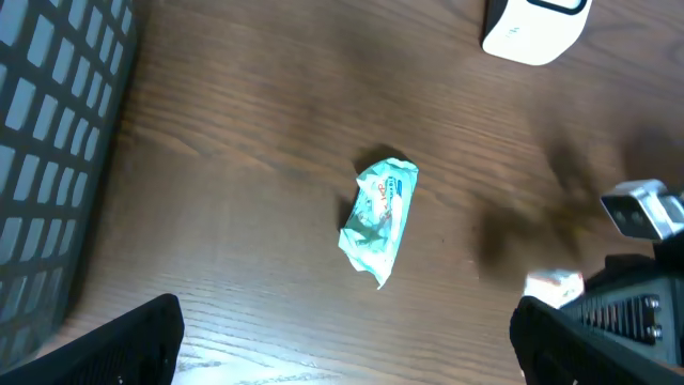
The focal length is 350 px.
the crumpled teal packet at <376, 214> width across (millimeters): 51
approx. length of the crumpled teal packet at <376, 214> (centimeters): 11.3
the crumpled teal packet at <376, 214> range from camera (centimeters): 32.7
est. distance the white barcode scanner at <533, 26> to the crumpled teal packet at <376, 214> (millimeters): 255
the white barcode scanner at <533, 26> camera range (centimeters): 35.5
